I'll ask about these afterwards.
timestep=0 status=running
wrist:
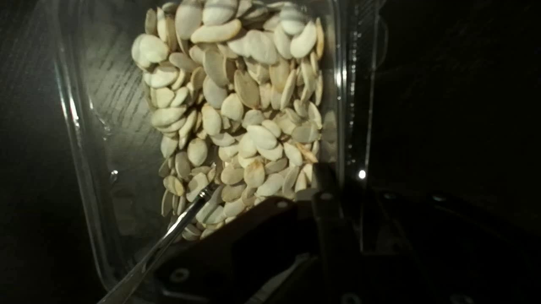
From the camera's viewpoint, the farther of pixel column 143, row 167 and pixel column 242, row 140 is pixel column 143, row 167.
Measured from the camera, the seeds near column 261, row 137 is twenty centimetres away.
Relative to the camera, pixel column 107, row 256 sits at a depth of twenty-seven centimetres.
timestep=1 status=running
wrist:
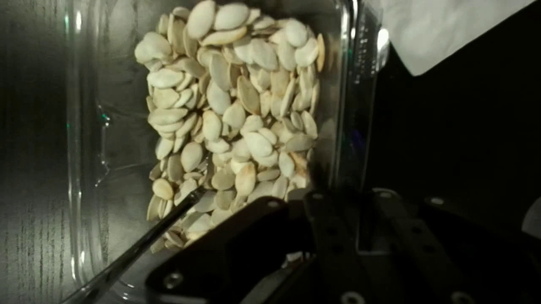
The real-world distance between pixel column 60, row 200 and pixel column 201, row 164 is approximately eleven centimetres.
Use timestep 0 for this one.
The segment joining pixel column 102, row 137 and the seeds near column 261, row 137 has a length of fourteen centimetres.
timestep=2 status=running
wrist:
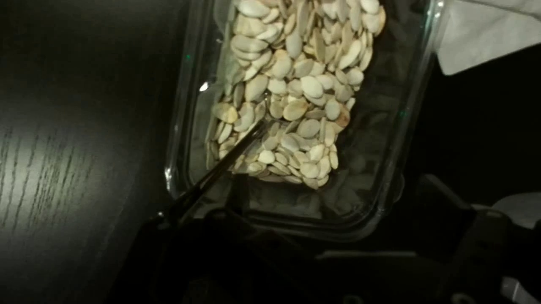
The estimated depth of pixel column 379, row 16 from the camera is twenty-two centimetres.
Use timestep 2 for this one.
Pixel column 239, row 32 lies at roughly twenty-one centimetres from the camera.
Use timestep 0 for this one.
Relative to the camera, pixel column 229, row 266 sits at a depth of nine centimetres.
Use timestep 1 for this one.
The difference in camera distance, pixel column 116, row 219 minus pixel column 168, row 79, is five centimetres.
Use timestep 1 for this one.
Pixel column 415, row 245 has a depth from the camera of nine centimetres.
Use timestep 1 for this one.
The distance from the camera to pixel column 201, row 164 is twenty centimetres.
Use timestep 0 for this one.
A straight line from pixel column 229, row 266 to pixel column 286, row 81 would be twelve centimetres long.
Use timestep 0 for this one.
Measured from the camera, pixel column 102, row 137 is twenty-five centimetres away.
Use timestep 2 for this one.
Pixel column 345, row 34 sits twenty-two centimetres from the camera.
